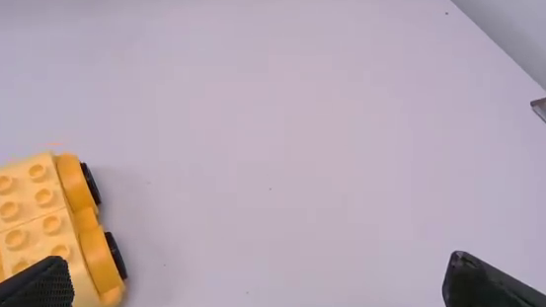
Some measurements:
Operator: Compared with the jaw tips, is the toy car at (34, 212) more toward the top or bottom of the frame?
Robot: Top.
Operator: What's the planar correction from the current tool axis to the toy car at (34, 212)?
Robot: 10.7cm to the left / 4.2cm down.
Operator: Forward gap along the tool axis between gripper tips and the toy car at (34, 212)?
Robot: 8.0cm.
